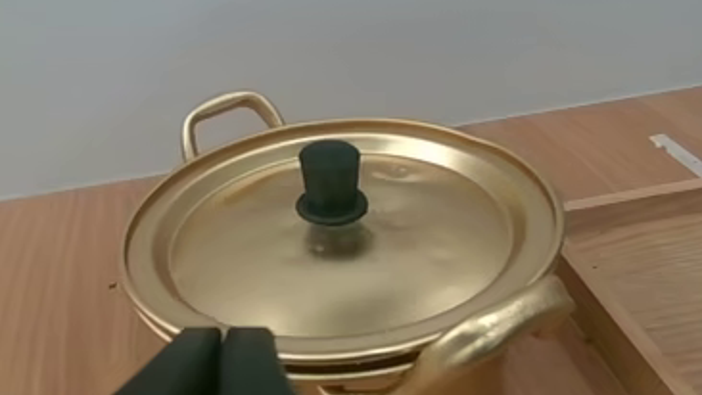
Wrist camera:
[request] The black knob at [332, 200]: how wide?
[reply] 0.8 inches
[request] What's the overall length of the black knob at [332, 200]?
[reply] 1.3 inches
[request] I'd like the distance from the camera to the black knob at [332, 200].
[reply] 11.2 inches
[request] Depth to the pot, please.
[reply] 10.8 inches
